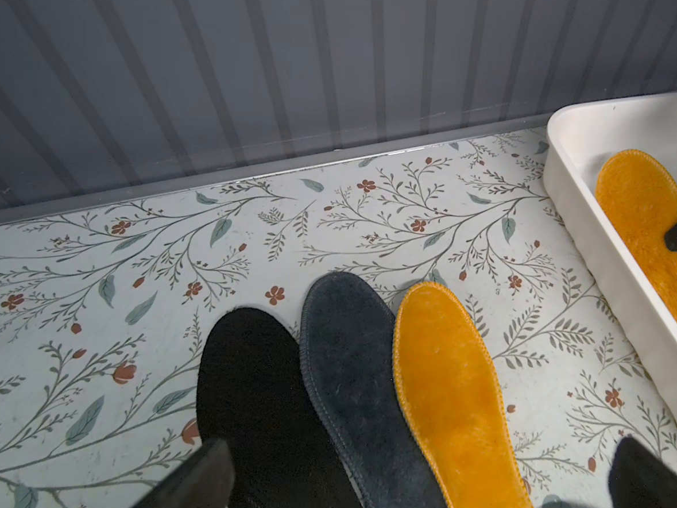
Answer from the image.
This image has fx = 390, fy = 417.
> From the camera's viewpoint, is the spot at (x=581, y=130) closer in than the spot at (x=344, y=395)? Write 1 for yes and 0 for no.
0
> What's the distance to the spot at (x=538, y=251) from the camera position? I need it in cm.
It's 34.3 centimeters away.
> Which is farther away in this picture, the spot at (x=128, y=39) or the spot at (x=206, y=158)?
The spot at (x=206, y=158) is more distant.
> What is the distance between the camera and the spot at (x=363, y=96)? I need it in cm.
44.1 centimeters from the camera.
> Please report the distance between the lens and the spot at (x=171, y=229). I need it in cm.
I'd say 41.4 centimeters.
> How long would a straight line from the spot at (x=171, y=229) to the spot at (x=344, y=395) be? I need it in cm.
Estimated: 23.7 centimeters.
